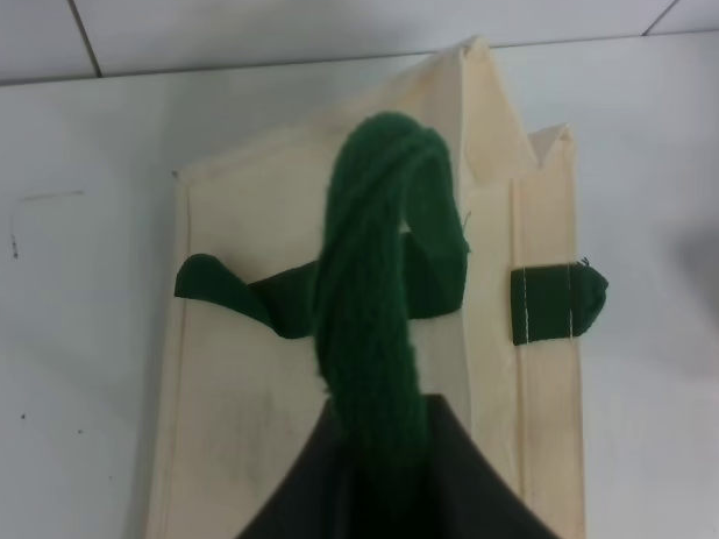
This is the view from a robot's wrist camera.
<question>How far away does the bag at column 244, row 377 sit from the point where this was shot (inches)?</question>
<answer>About 17.1 inches.</answer>
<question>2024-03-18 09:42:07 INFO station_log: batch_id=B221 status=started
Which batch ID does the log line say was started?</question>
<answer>Batch B221</answer>
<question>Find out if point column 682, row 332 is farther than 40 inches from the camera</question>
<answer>nope</answer>
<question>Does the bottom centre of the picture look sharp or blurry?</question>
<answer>Blurry</answer>
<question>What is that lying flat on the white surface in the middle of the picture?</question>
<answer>It is a beige, folded cloth item that looks like a bag.</answer>
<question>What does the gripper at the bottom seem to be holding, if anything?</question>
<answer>It seems to be holding a dark green strip of fabric.</answer>
